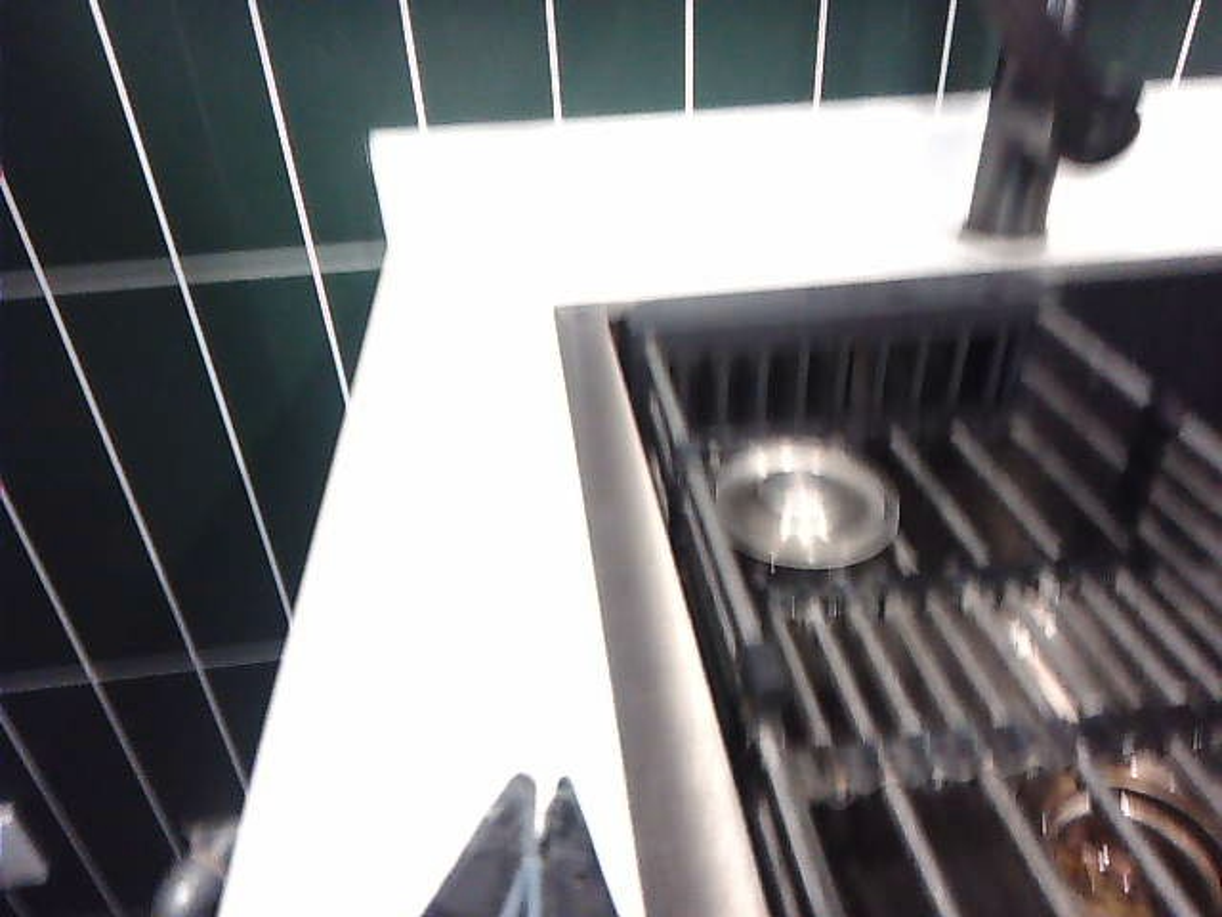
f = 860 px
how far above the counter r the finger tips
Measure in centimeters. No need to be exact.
8
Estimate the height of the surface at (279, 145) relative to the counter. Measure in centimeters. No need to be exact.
6
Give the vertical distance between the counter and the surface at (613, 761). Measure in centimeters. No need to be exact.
0
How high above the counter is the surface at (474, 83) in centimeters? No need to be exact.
8
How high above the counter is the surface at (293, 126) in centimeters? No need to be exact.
7
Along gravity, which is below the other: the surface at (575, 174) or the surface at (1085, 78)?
surface at (575, 174)
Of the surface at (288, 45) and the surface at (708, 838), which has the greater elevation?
surface at (288, 45)
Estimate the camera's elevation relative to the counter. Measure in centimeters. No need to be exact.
17
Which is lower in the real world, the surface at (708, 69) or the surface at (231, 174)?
surface at (231, 174)
